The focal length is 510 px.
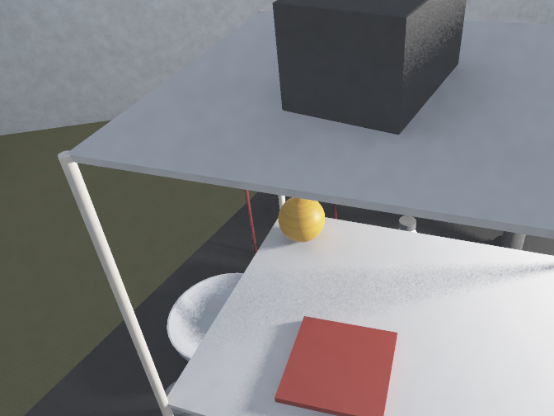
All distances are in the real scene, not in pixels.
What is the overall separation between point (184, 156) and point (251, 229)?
735 mm

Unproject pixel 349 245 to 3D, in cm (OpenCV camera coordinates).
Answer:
(9.5, 4.9, 65.7)

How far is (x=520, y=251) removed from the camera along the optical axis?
2.024 ft

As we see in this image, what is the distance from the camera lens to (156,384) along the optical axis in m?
0.475

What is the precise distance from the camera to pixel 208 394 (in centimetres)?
50.2

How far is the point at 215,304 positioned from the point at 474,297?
516 mm

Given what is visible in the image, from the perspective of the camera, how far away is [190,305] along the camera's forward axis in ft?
3.019

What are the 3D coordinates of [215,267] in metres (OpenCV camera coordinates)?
(-0.128, 0.123, 1.069)

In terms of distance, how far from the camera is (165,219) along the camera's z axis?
2.401 meters

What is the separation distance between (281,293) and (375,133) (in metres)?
0.321

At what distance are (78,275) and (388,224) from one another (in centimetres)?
149.7

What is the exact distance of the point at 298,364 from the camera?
0.510 m

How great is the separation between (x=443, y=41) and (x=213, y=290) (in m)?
0.695

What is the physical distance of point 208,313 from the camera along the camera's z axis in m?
0.938

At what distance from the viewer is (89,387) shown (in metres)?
0.863

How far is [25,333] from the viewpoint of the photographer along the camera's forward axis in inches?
75.52

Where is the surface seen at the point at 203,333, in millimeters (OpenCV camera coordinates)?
(-131, 225, 917)
